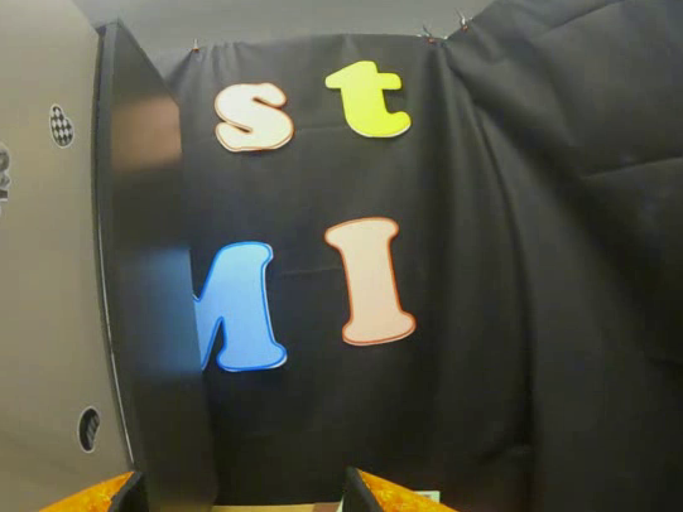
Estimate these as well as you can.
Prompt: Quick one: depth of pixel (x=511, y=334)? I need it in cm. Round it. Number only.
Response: 76

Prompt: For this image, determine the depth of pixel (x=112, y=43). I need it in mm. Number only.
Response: 375

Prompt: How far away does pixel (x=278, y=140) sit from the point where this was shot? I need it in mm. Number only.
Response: 934

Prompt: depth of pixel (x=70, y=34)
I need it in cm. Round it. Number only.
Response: 30

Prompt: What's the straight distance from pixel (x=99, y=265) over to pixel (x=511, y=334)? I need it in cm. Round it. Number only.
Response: 74

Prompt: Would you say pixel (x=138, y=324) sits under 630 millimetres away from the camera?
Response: Yes.

